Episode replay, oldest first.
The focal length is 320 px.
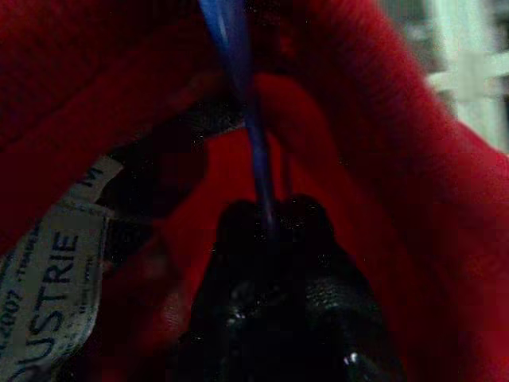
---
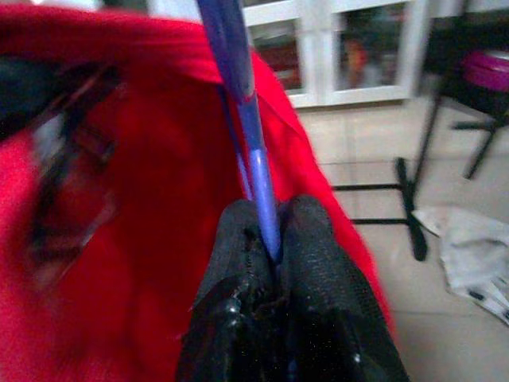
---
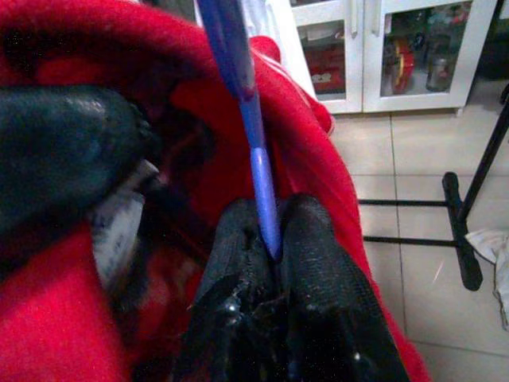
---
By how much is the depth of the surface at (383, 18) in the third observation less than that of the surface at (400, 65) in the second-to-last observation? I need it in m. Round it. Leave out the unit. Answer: 0.15
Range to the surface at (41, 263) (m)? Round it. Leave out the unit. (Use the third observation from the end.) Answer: 0.08
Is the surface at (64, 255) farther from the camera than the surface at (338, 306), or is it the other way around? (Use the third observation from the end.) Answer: surface at (64, 255)
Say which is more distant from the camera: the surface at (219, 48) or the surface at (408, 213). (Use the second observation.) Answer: surface at (408, 213)
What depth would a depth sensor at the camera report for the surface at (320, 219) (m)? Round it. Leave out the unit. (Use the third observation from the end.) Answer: 0.07
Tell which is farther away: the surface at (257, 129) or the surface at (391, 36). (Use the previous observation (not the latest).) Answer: surface at (391, 36)
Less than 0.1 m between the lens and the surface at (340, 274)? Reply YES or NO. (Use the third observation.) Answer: YES
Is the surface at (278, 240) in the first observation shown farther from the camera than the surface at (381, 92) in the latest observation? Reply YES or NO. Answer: NO
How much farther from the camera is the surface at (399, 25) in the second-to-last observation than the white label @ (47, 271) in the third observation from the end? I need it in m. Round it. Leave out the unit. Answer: 0.91
